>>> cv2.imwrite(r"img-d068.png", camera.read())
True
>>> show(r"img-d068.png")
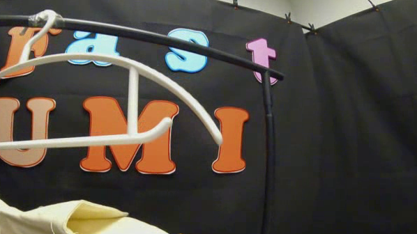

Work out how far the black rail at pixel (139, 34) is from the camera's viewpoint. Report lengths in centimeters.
29.8 cm
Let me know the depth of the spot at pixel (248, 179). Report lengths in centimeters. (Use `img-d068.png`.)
101.8 cm
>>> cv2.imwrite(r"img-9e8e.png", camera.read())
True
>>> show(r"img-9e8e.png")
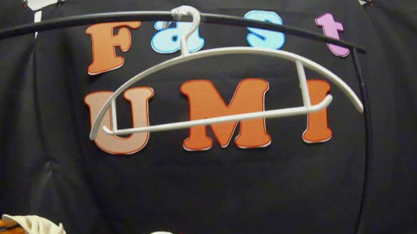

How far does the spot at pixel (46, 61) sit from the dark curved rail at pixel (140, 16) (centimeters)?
90.7 cm
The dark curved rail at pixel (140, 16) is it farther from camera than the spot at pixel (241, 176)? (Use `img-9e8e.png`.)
nope
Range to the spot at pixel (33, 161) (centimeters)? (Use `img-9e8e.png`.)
77.7 cm
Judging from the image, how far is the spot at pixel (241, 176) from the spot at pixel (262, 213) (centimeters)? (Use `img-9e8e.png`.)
22.6 cm
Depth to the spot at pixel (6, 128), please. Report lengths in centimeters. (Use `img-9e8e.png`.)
71.7 cm
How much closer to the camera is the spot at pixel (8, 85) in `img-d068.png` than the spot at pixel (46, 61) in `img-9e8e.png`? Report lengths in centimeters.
23.1 cm
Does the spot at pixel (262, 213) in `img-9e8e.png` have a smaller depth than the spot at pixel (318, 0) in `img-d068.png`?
yep
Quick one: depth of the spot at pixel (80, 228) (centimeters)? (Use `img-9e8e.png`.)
85.3 cm
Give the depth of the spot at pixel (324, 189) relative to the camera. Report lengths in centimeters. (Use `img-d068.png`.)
112.4 cm
